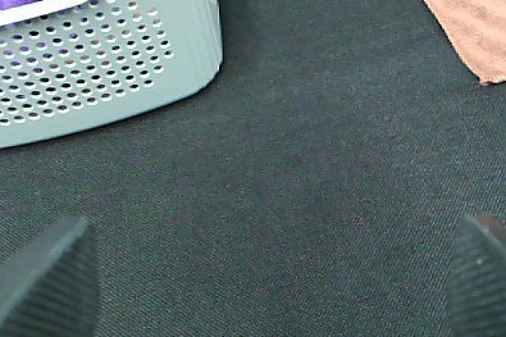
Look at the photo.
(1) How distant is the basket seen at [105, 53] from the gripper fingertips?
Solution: 31.7 centimetres.
